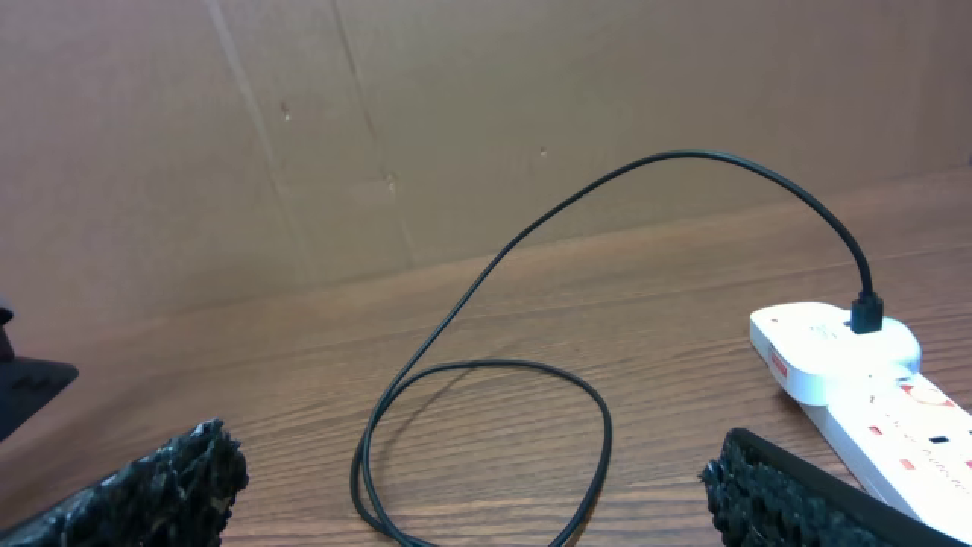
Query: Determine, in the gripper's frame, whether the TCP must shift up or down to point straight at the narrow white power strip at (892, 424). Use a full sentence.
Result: In the gripper's own frame, the vertical direction toward the narrow white power strip at (892, 424) is down.
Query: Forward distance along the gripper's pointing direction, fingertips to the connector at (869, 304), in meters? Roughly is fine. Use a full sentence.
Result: The forward offset of the connector at (869, 304) from the gripper's fingertips along the tool axis is 0.17 m.
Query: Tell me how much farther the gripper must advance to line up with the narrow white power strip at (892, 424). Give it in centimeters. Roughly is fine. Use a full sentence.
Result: Measured along the approach axis, the fingertips are short of the narrow white power strip at (892, 424) by 13 cm.
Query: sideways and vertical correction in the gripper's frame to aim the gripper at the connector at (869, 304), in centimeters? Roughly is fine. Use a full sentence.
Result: Aligning the claw with the connector at (869, 304) in the gripper's frame takes 21 cm to the right and 6 cm down.
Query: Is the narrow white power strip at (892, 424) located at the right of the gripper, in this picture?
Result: Yes.
